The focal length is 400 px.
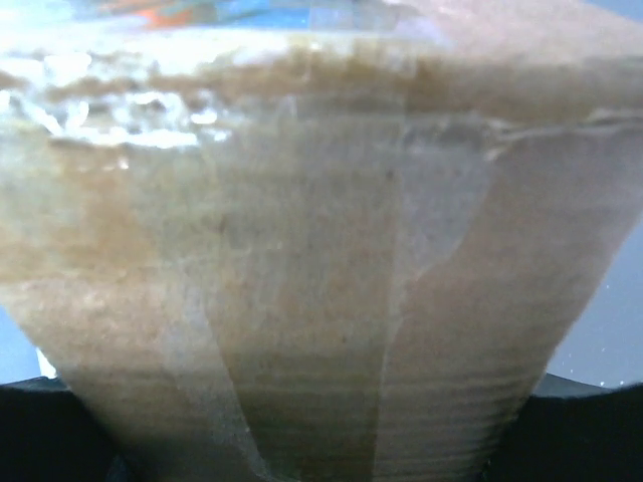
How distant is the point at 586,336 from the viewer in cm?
31.1

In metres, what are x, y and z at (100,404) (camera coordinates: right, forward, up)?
(-0.018, 0.031, -0.013)

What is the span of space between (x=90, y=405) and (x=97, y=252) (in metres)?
0.02

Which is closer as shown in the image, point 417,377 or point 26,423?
point 26,423

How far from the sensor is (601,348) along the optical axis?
0.31m

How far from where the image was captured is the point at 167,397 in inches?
1.26

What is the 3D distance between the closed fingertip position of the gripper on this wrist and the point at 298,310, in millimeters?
100

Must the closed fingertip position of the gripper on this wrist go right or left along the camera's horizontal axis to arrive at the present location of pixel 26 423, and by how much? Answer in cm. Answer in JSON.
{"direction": "left", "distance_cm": 2.0}

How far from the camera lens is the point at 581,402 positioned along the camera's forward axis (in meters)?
0.04

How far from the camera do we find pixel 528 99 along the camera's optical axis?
4.1cm

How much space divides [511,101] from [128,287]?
1.92 inches

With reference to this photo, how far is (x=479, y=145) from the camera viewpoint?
4.2 centimetres

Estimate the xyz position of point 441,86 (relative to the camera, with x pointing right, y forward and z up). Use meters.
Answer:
(0.012, 0.040, 0.016)

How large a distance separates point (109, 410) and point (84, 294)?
2.2 centimetres

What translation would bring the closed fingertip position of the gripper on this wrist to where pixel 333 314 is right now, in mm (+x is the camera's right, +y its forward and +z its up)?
(5, -99, 11)

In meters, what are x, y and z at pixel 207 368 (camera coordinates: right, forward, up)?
(-0.015, 0.052, -0.016)

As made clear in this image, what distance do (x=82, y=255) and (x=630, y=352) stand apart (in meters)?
0.39

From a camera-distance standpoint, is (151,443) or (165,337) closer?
(151,443)

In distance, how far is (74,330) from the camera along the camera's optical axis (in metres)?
0.05

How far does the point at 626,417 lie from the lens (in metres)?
0.03

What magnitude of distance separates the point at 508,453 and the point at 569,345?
0.34 meters

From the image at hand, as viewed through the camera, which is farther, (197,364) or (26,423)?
(197,364)

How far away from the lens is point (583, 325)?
0.31 meters

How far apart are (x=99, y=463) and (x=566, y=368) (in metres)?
0.35
